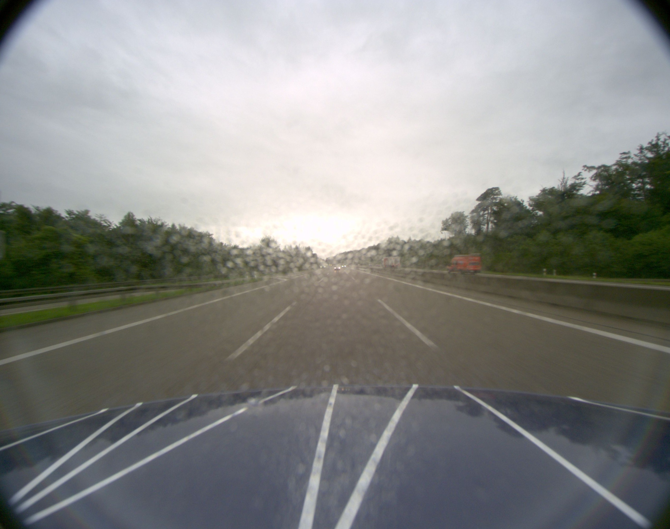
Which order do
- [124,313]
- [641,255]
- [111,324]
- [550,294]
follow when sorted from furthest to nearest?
1. [641,255]
2. [124,313]
3. [550,294]
4. [111,324]

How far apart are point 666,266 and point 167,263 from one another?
72.8 metres

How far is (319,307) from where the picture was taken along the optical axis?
937 centimetres

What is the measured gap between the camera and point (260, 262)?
5829cm

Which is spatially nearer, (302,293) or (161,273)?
(302,293)

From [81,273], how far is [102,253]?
670 inches

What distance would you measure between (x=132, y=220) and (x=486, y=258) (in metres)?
60.8

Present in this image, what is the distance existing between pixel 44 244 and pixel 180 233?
2794 centimetres

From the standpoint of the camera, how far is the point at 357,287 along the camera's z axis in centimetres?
1664

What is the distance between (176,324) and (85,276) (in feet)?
73.4

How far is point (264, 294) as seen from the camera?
13864 mm

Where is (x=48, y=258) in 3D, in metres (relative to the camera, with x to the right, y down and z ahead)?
(-23.95, -0.74, 19.56)

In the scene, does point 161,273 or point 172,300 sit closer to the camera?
point 172,300

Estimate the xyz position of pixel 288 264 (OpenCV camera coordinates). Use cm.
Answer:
(-1432, -79, 7098)

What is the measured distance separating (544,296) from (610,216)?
58.0 m

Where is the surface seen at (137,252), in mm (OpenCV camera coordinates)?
(-34106, -2484, 40358)

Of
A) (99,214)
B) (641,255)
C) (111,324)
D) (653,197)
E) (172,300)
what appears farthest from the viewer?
(653,197)

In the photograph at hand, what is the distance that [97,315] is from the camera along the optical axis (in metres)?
8.61

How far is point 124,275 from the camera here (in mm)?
34241

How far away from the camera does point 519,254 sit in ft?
152

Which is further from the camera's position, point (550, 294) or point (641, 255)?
point (641, 255)

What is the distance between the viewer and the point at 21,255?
731 inches

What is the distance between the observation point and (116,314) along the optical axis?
29.0ft
